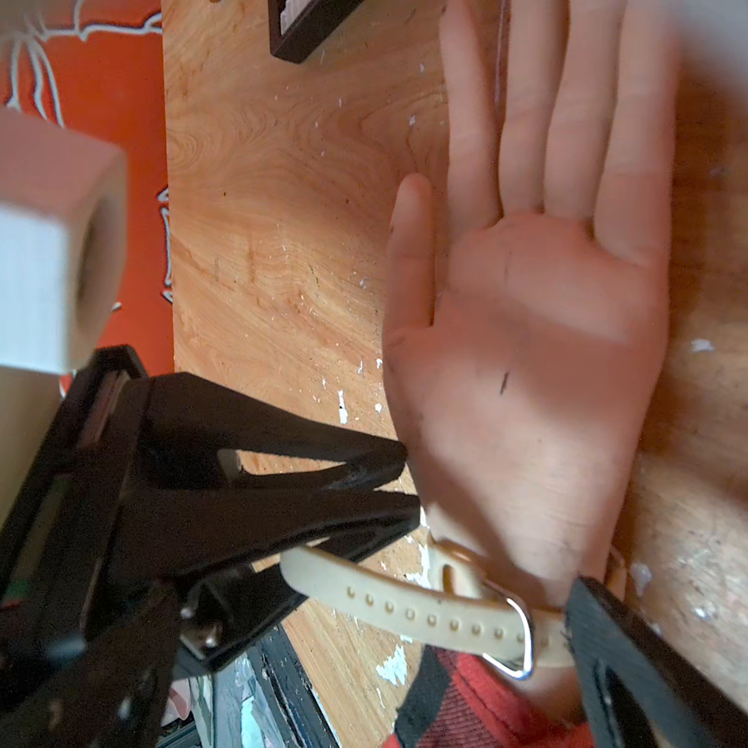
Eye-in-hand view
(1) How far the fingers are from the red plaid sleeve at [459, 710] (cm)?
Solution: 5.2
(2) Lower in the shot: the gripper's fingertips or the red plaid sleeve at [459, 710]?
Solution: the red plaid sleeve at [459, 710]
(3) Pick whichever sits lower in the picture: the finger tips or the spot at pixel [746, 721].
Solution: the spot at pixel [746, 721]
